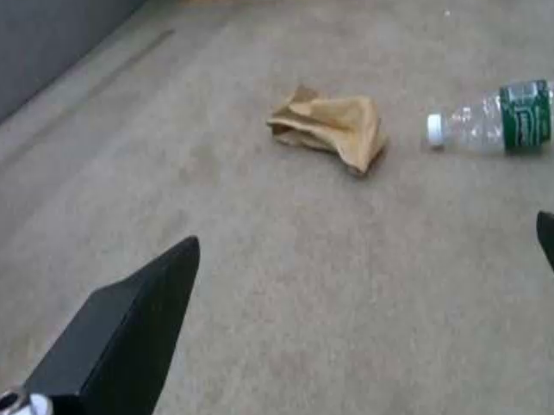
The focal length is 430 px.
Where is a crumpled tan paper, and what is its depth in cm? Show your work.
Pixel: (328, 127)
Opposite edges: (282, 103), (385, 144)
Size in pixels = sqrt((385 - 282)^2 + (144 - 103)^2) = 111 px
Actual size: about 15.5 cm
Distance = focal length * actual size / size in pixels = 430 * 15.5 / 111 = 60.0 cm
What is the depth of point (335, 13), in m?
0.994
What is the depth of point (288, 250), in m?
0.481
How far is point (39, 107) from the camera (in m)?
0.884
